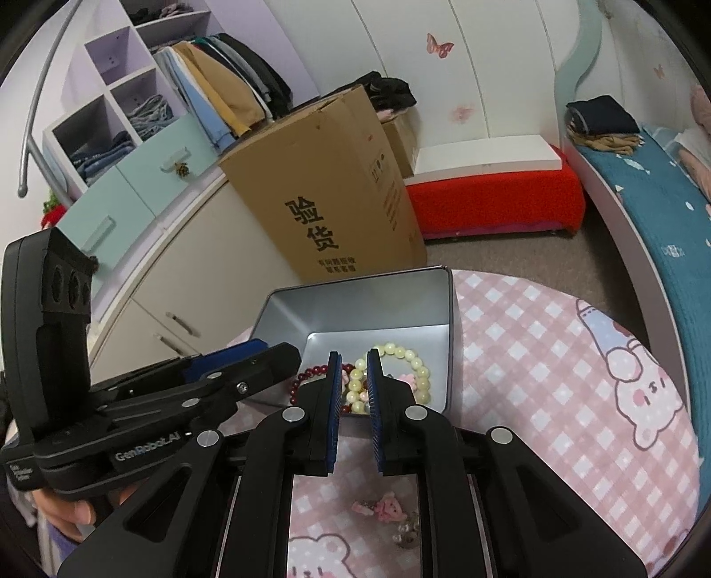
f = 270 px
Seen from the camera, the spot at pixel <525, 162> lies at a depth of 32.6 inches.
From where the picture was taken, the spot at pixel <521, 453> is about 2.2 inches away.
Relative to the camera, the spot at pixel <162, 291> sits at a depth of 25.3 inches.
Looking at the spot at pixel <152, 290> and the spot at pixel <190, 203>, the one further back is the spot at pixel <190, 203>.
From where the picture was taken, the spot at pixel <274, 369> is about 5.3 inches away.
